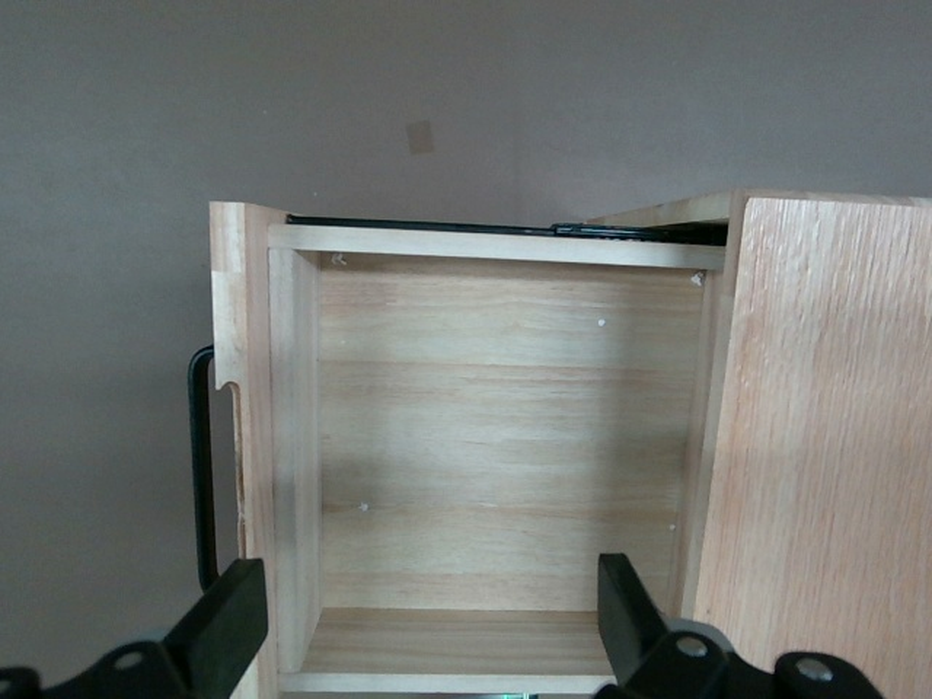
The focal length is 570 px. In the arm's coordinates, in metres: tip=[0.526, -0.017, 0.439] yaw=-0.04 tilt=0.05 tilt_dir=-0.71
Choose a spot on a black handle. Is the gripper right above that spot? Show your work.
Black handle: at (198, 370)
Spot straight below the gripper: (437, 369)
Gap right in the picture ≈ -0.138 m
Gap up in the picture ≈ 0.014 m
Picture right, in the arm's axes = (cos(yaw), sin(yaw)) = (cos(-0.04), sin(-0.04)) = (0.999, -0.040)
Picture up, in the arm's axes = (-sin(yaw), cos(yaw)) = (0.040, 0.999)
Move = gap right × picture right + gap up × picture up = -0.138 × (0.999, -0.040) + 0.014 × (0.040, 0.999) = (-0.137, 0.020) m
New position = tip + move = (0.526, -0.017) + (-0.137, 0.020) = (0.389, 0.003) m
Length of the move = √((-0.137)² + 0.020²) = 0.138 m
Lined up (within 0.02 m)? 0.138 ≥ 0.02, so no
